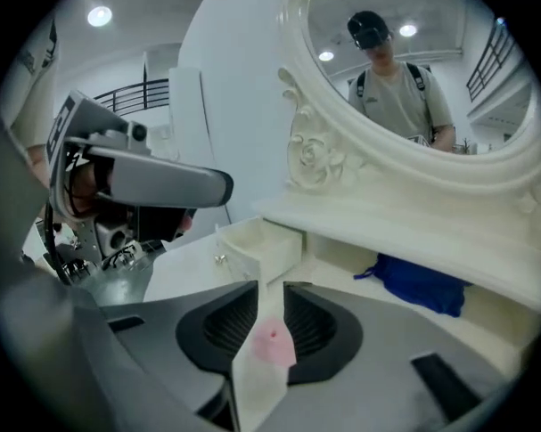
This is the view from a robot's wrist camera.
- From this vantage point, how far off is the surface at (323, 284)?
[A] 26.5 centimeters [B] 18.7 centimeters
- B
- From this vantage point, how far off is the surface at (281, 97)?
[A] 13.9 centimeters [B] 28.4 centimeters
- B
- From this vantage point, how far off is the surface at (359, 209)?
[A] 41.8 centimeters [B] 78.6 centimeters [C] 11.8 centimeters [D] 22.2 centimeters
- D
- From this vantage point, how far off is the surface at (193, 287)?
[A] 22.6 centimeters [B] 4.7 centimeters [C] 2.1 centimeters [D] 10.3 centimeters
- A
- From this vantage point, how far off is the surface at (336, 248)?
[A] 36.0 centimeters [B] 25.2 centimeters
- B
